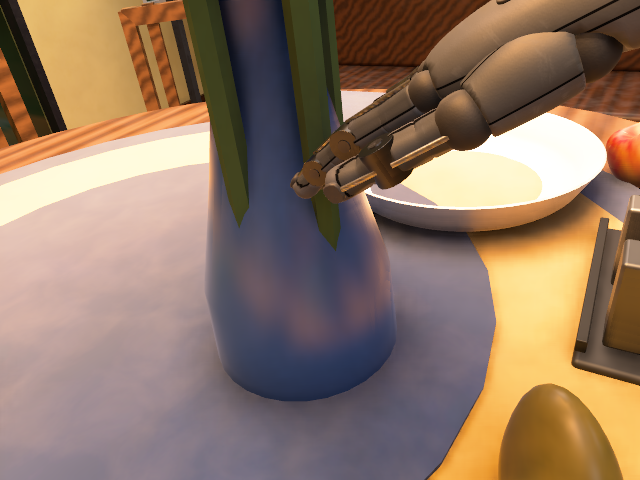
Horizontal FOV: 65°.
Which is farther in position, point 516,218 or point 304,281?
point 516,218

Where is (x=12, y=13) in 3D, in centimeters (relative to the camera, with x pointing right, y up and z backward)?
(-150.3, 110.7, -245.0)

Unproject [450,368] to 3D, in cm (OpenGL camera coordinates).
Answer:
(8.6, -8.5, -33.1)

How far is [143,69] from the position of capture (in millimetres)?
1612

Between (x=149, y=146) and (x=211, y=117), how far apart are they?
0.570 meters

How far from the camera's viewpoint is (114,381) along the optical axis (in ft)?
1.161

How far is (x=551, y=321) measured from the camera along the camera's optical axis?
0.361m

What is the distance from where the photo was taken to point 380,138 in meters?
0.172

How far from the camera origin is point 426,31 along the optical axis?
1845 millimetres

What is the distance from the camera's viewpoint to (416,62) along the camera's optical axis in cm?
192.2

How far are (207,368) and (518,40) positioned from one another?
0.291 m

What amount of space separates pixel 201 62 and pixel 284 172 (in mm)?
67

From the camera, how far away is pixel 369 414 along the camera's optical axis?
307 mm

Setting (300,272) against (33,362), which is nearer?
(300,272)

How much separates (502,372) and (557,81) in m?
0.233

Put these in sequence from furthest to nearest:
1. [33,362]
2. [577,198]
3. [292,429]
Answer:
1. [577,198]
2. [33,362]
3. [292,429]

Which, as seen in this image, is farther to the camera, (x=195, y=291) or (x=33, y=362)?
(x=195, y=291)

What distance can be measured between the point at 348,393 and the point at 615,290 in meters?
0.177

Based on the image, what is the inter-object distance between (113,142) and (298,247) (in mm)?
653

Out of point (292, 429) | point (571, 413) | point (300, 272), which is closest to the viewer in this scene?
point (571, 413)

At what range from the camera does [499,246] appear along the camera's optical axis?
44.7 centimetres

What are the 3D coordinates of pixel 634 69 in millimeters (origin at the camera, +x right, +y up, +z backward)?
(997, 541, -1590)

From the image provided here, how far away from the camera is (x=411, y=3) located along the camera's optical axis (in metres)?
1.821
